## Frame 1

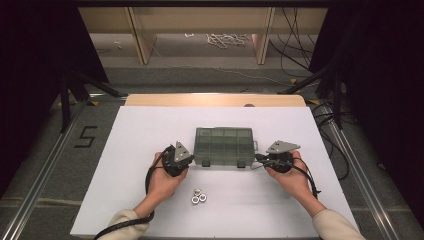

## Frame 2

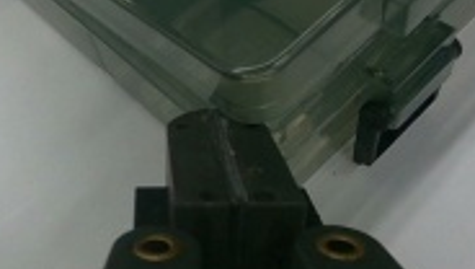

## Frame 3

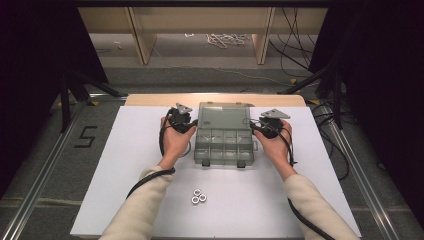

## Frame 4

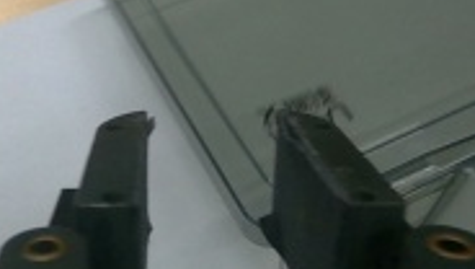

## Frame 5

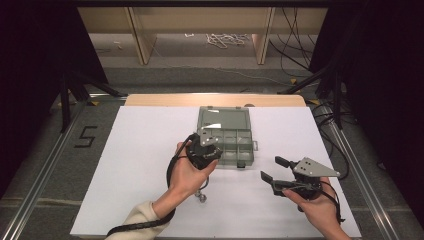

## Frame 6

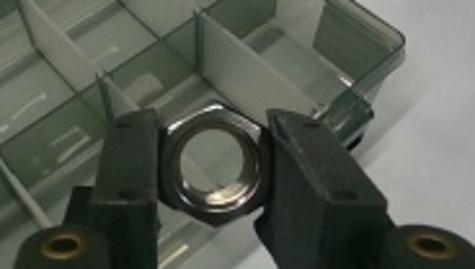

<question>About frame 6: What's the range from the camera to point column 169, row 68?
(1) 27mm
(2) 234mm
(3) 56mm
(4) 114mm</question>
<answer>2</answer>
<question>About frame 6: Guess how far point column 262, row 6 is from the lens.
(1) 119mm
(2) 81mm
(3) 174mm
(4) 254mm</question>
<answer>4</answer>
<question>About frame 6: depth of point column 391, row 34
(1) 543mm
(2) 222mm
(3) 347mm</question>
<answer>2</answer>
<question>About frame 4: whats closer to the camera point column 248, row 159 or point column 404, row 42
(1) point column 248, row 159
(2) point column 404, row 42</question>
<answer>1</answer>
